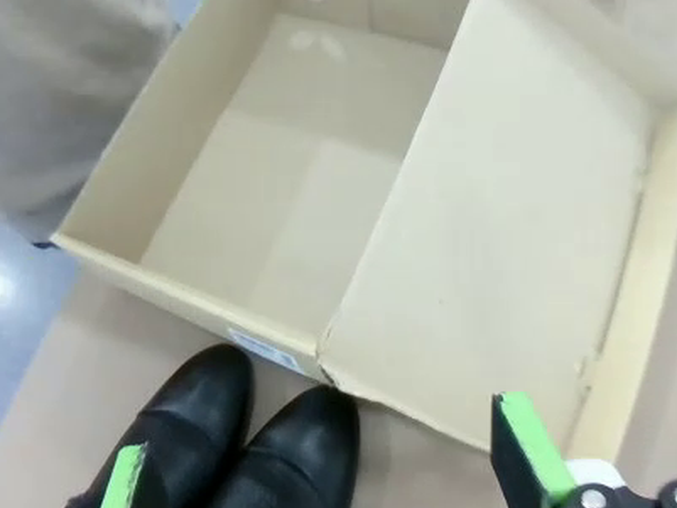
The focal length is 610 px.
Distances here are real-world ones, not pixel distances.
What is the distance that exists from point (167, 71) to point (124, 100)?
20.1cm

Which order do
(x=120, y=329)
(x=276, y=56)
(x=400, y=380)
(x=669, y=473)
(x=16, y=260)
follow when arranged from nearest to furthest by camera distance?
(x=400, y=380) < (x=669, y=473) < (x=120, y=329) < (x=276, y=56) < (x=16, y=260)

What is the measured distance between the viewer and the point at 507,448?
121 mm

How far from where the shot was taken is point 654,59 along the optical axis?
45.3 cm

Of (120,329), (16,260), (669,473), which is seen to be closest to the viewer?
(669,473)

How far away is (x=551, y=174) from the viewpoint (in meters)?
0.432

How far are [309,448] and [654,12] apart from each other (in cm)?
53.5

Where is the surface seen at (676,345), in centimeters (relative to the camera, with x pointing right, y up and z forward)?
(27.0, -7.3, 43.6)

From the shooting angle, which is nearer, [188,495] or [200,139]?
[188,495]

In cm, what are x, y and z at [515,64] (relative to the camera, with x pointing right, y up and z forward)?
(13.3, 13.9, 42.9)

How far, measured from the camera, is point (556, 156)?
43.6 centimetres

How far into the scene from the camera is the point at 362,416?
45.0 centimetres

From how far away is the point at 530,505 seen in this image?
0.347ft

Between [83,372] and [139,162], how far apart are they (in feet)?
0.614

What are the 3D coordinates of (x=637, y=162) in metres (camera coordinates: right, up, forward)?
(0.259, 0.076, 0.484)

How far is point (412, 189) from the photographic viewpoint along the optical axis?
1.258 feet

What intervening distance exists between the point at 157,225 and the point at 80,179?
0.200 metres

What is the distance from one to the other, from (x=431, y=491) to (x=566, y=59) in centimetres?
34.7

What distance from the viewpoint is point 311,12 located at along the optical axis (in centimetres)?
58.3

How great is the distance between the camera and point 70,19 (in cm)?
52.8

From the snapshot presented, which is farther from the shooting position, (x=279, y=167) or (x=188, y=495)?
(x=279, y=167)

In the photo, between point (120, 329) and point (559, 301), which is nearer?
point (559, 301)

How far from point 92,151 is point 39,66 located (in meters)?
0.135
